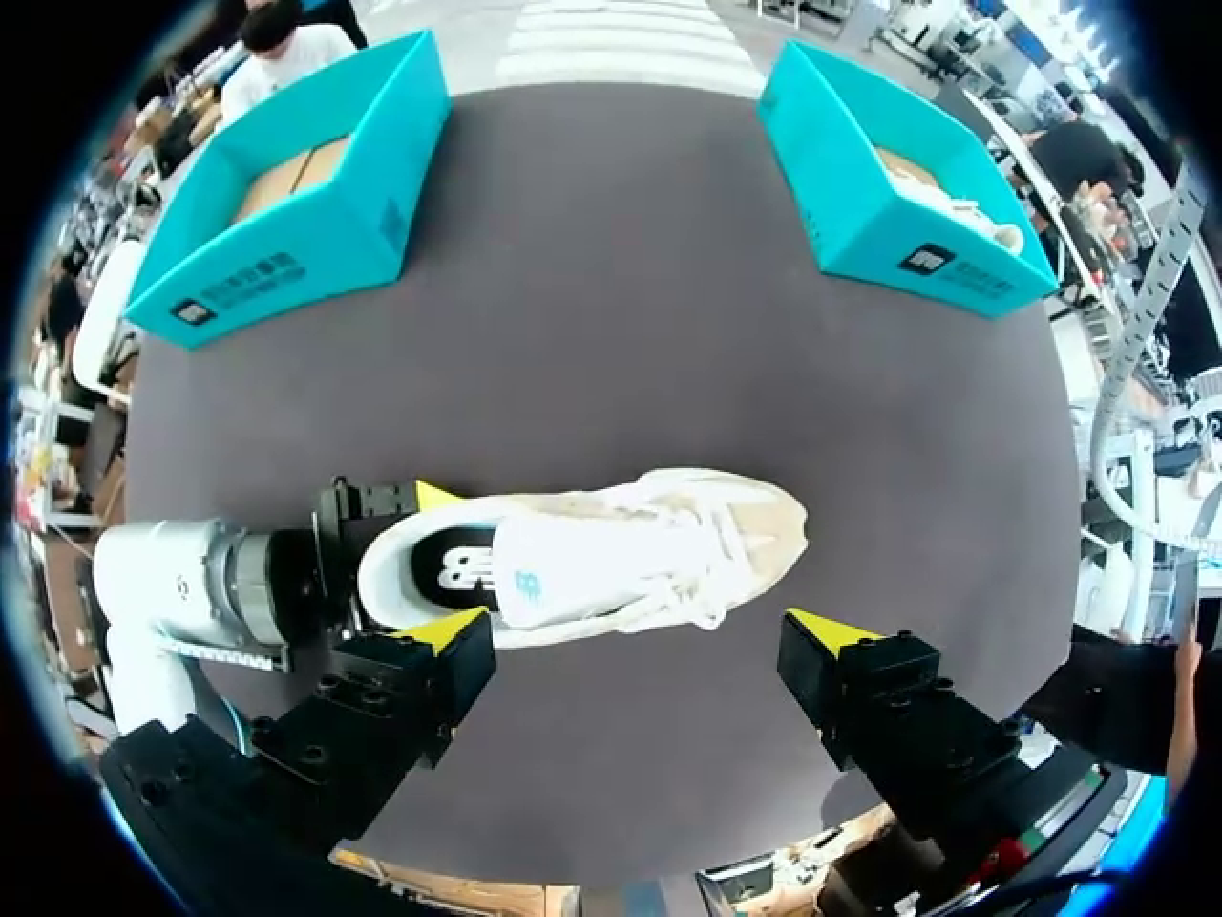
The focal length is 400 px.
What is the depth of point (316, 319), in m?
0.28
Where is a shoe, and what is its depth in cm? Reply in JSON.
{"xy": [669, 549], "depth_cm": 21.7}
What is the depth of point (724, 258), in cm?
33.3
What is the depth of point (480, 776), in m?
0.26
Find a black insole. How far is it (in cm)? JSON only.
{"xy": [451, 558], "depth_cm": 24.0}
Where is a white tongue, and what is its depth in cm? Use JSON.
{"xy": [562, 568], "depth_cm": 20.8}
